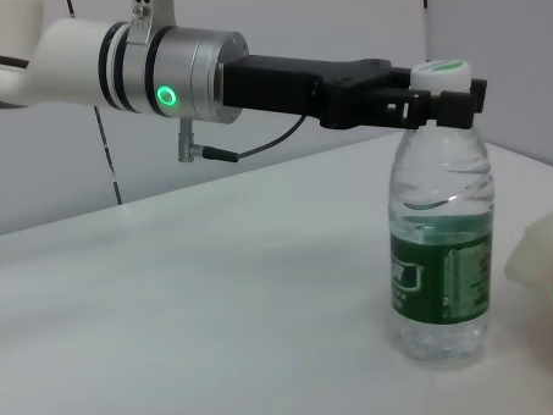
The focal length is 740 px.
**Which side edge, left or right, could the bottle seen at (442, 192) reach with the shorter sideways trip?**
right

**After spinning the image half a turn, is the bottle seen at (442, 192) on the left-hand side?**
yes

